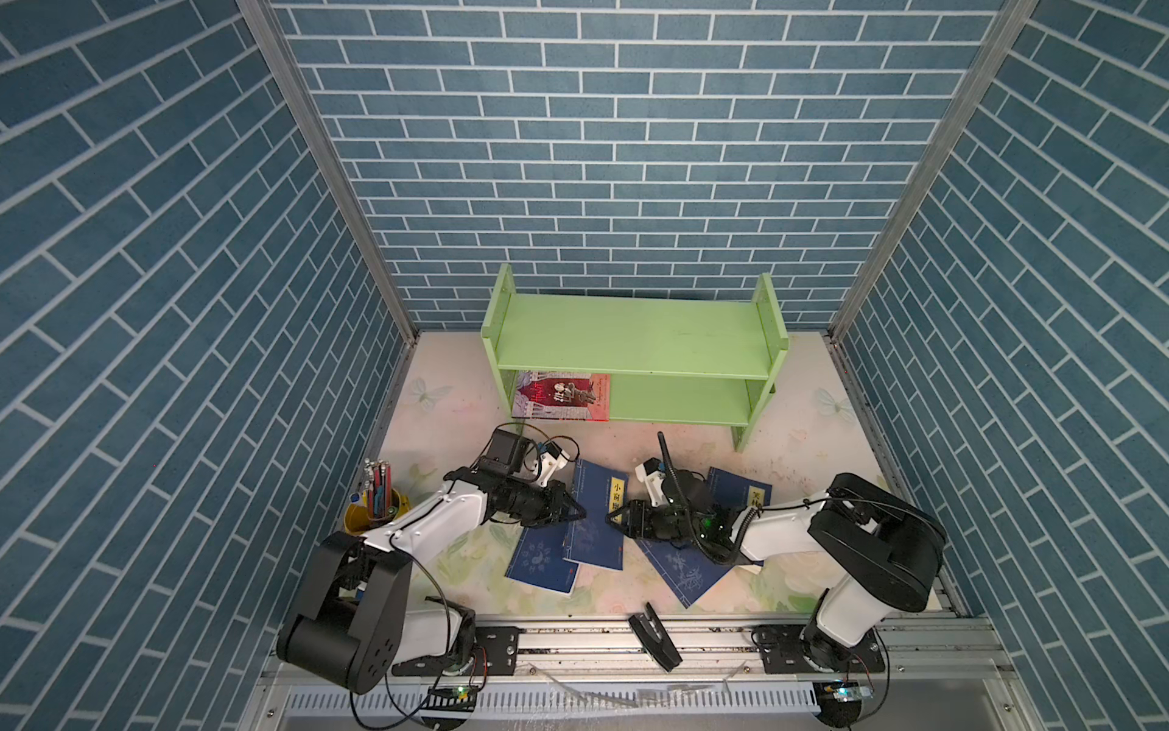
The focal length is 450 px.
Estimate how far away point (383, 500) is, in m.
0.809
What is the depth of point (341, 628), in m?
0.424
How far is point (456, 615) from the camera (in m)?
0.643
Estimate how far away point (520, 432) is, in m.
1.039
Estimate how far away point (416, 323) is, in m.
1.280
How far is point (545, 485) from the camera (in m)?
0.783
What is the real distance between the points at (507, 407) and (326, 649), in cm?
52.5
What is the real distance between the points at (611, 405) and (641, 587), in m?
0.350
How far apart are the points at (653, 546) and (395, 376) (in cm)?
82.0
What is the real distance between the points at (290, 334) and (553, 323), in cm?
47.1
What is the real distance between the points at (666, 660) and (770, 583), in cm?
24.1
